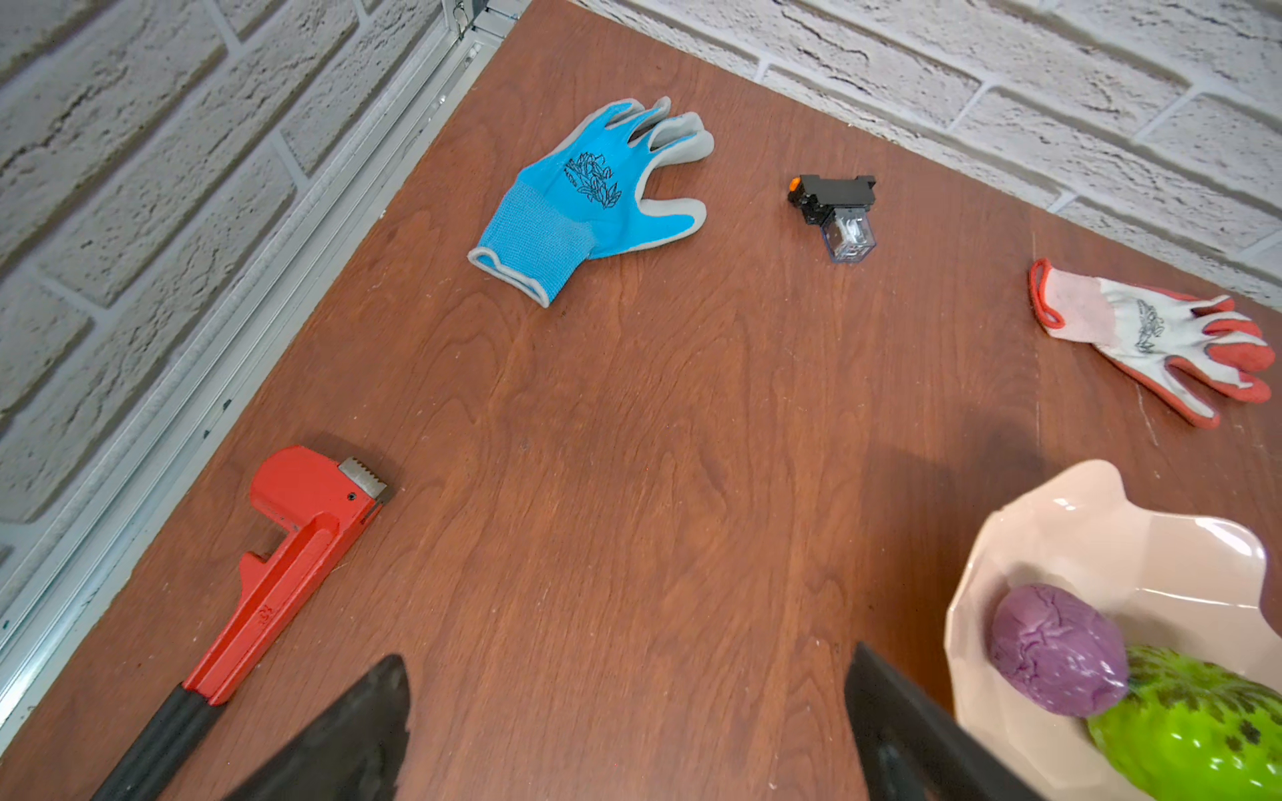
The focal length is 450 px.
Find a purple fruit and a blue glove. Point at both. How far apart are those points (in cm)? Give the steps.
Purple fruit: at (1057, 649), depth ≈ 23.6 cm
Blue glove: at (571, 215), depth ≈ 33.1 cm
Gap in the image plane ≈ 36.9 cm
Depth gap = 33.1 − 23.6 = 9.5 cm
Distance = √(gap in the image plane² + depth gap²) = √(36.9² + 9.5²) = 38.1 cm
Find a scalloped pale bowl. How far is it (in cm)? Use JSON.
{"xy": [1115, 546], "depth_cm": 29.1}
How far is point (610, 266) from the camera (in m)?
0.338
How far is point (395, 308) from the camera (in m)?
0.299
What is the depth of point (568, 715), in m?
0.237
